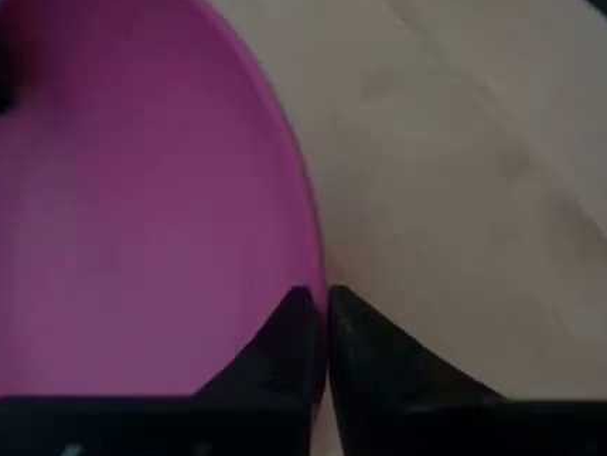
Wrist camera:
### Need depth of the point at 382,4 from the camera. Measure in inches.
~8.9 in

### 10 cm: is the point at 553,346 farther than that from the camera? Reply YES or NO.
YES

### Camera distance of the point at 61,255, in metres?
~0.164 m

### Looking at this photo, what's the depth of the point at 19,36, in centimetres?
~15.6 cm

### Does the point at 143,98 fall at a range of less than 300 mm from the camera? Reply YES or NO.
YES

